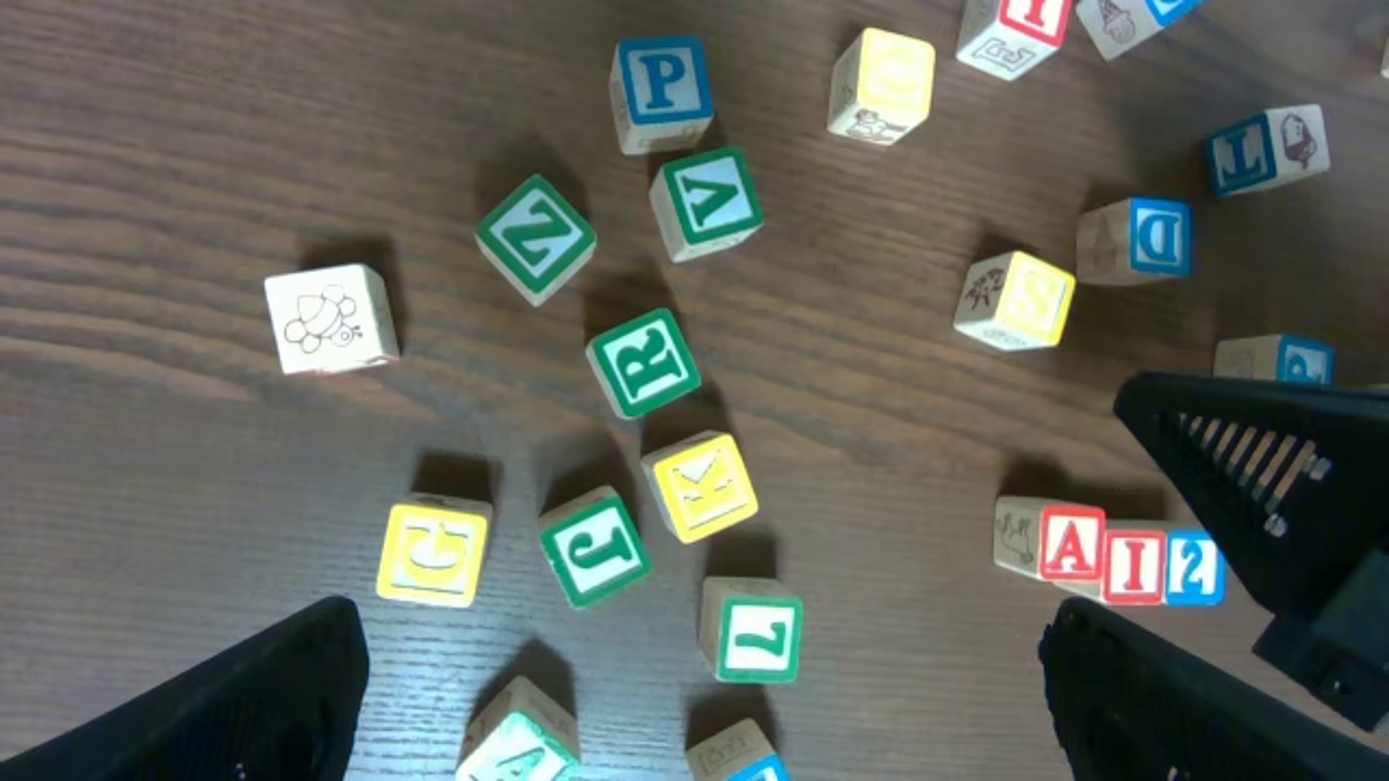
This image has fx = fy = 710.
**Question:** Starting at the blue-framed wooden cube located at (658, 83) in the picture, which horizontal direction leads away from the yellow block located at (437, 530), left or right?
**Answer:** right

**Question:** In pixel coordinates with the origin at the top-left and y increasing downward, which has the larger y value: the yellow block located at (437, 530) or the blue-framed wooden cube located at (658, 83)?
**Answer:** the yellow block

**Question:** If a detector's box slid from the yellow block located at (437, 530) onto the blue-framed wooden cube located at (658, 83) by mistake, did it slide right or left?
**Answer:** right

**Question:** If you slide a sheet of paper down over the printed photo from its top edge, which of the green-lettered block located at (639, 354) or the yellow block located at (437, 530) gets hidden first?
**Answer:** the green-lettered block

